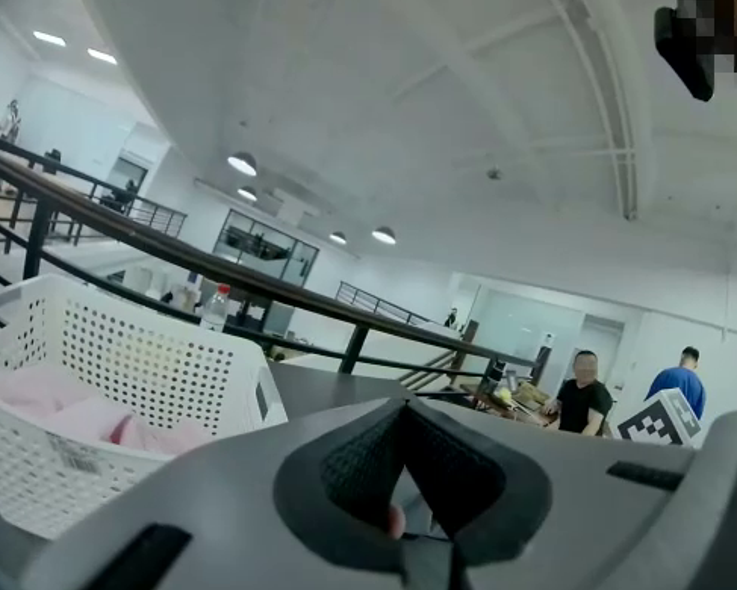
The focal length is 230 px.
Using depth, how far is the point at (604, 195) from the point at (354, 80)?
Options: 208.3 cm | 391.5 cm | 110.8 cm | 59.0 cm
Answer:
391.5 cm
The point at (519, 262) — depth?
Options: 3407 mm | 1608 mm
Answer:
3407 mm
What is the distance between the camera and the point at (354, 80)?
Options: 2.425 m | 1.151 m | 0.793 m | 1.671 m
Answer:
2.425 m
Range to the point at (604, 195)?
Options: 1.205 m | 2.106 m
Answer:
2.106 m
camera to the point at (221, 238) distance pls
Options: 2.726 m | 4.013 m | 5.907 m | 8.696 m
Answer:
5.907 m
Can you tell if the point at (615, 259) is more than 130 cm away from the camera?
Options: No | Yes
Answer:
Yes
